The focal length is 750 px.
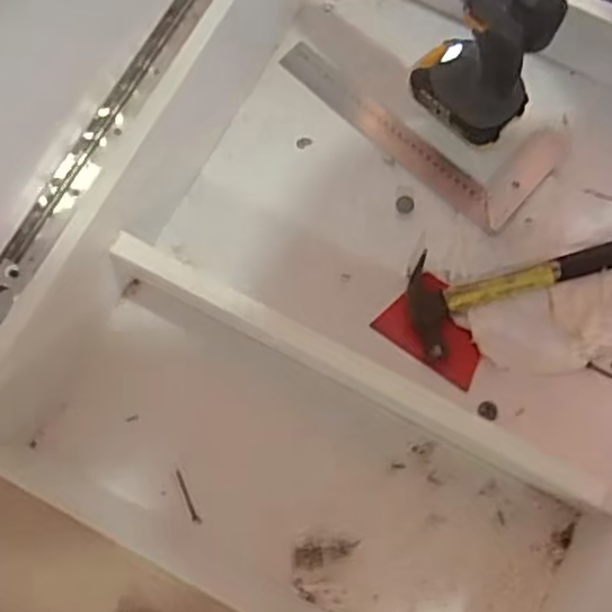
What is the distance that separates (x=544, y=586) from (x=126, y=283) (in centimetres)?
48.9

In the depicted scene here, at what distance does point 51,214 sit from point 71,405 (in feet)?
0.671

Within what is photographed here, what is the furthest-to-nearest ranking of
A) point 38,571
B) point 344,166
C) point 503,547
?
point 344,166 → point 503,547 → point 38,571

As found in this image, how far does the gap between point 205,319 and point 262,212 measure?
124 millimetres

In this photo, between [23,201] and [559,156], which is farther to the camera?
[559,156]

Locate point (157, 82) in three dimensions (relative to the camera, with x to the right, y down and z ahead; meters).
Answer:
(-0.129, -0.194, 0.643)

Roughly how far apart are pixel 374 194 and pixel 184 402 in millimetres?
284

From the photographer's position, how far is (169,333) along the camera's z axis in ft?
2.495

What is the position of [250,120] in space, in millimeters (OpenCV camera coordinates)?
(-59, -199, 790)

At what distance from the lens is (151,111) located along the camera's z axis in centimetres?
64.6

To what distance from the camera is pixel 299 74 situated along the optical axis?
80.2 cm

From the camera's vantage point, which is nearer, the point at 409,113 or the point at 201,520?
the point at 201,520

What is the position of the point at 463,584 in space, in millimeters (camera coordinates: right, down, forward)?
(144, 251, 700)

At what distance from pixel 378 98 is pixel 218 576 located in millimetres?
500

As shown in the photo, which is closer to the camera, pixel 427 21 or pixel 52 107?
pixel 52 107

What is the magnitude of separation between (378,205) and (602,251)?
23.0 cm

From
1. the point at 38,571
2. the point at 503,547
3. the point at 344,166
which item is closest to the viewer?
the point at 38,571

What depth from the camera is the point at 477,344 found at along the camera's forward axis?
740mm

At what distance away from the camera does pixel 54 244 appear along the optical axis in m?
0.621

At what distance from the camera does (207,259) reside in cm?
75.8

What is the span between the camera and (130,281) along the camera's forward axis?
767mm

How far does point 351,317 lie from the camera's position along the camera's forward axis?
75.2 centimetres

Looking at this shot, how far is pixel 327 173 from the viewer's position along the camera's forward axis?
2.571ft
